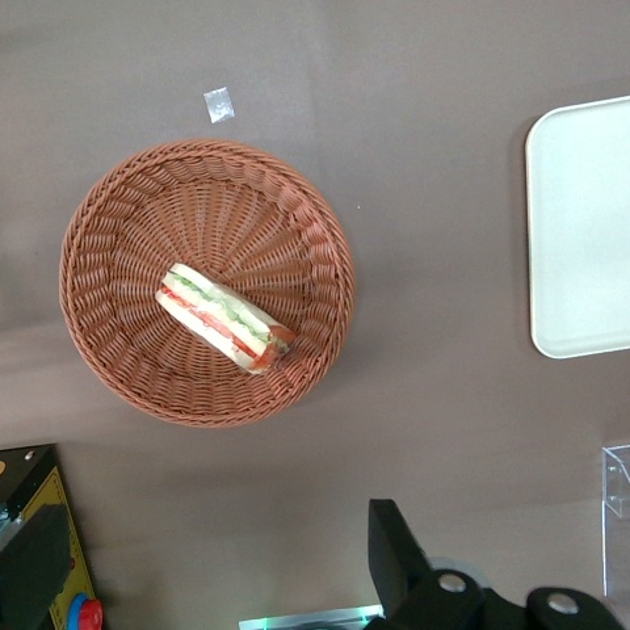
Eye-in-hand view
object width the sandwich seen at (225, 319)	53 millimetres.
the basket seen at (112, 263) real width	294 millimetres.
which nearer the basket seen at (112, 263) vs the sandwich seen at (225, 319)	The sandwich.
